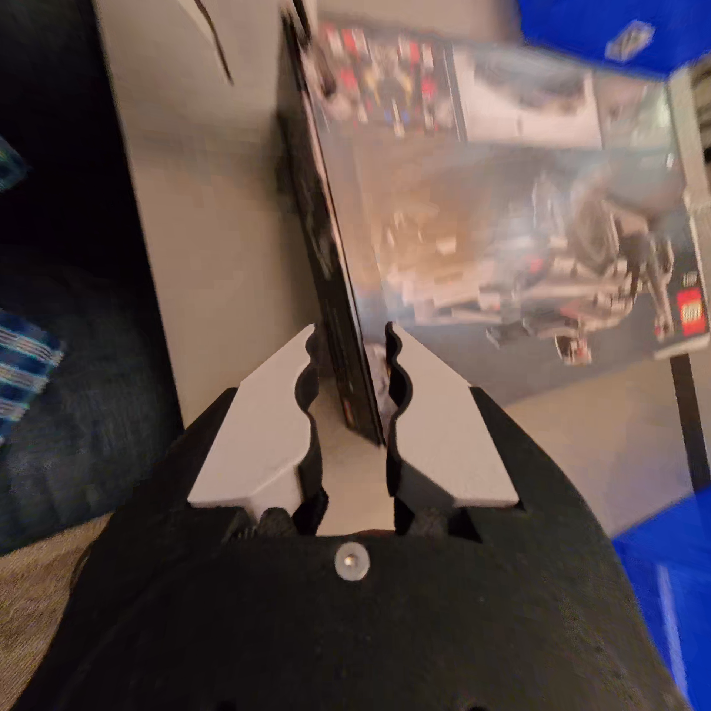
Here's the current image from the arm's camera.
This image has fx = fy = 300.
measured depth of the box at (500, 215)	22.3 centimetres
camera-to-spot at pixel (513, 708) distance	3.6 centimetres
the spot at pixel (337, 80) camera range	18.2 centimetres
the spot at pixel (524, 27) range from camera	32.9 centimetres
the spot at pixel (195, 708) distance to camera	3.6 centimetres
the spot at pixel (431, 444)-the spot at pixel (279, 277) closer to camera	the spot at pixel (431, 444)
the spot at pixel (135, 149) distance from lens	20.2 centimetres
